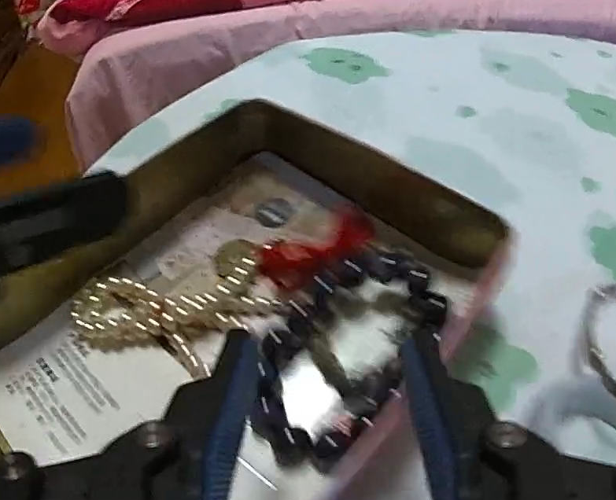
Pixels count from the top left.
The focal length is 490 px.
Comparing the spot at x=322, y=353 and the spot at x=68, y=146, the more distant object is the spot at x=68, y=146.
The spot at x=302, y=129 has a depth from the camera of 228 mm.
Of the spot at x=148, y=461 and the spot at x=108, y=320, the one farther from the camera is the spot at x=108, y=320.
